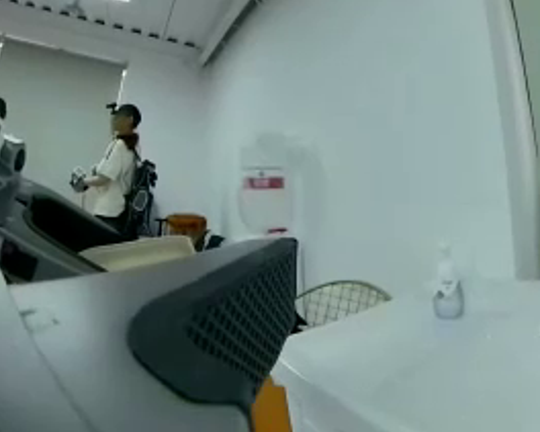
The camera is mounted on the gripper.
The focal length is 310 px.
Checking the surface at (209, 150) against the surface at (473, 295), the farther from the camera turns out to be the surface at (209, 150).
Checking the surface at (377, 15) against the surface at (332, 353), the farther from the camera turns out to be the surface at (377, 15).
Checking the surface at (213, 70) against the surface at (221, 9), the farther from the camera turns out to be the surface at (213, 70).
Seen from the camera, the surface at (508, 125) lies at a depth of 57 cm.
The straight-line distance between the surface at (221, 9) and the surface at (332, 353) is 332 cm.
The 3D distance between the surface at (508, 125) and the surface at (377, 15) comes to 70 cm.
The real-world distance between the surface at (213, 70) and the surface at (209, 150) is approximately 103 cm.
